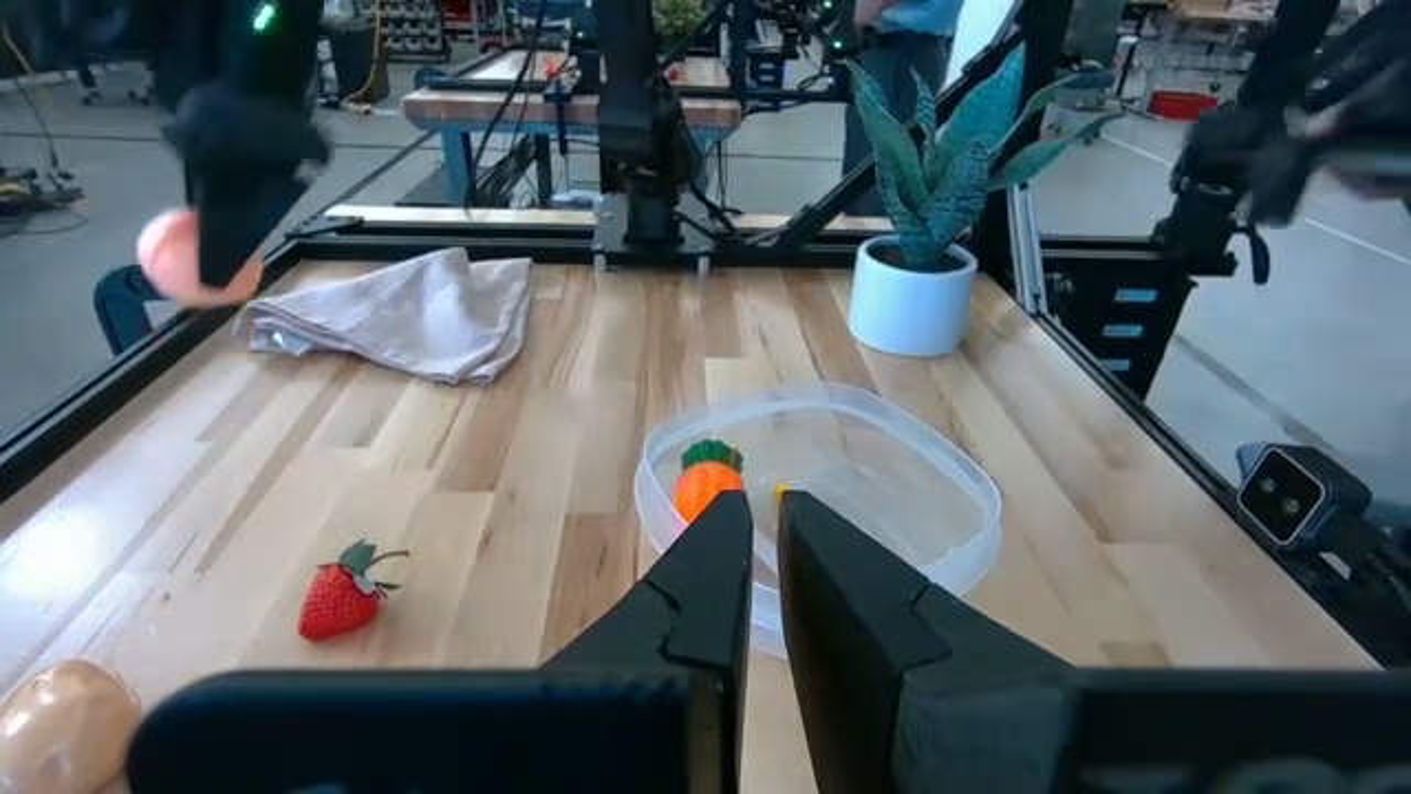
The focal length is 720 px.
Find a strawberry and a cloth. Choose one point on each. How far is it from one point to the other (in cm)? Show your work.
Strawberry: pixel (345, 596), depth ≈ 32.6 cm
Cloth: pixel (428, 316), depth ≈ 57.6 cm
Gap across the image ≈ 17.0 cm
Depth gap = 57.6 − 32.6 = 25.0 cm
Total distance = √(gap across the image² + depth gap²) = √(17.0² + 25.0²) = 30.2 cm
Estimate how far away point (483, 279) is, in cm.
66.3
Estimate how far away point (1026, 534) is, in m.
0.403
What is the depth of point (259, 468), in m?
0.434
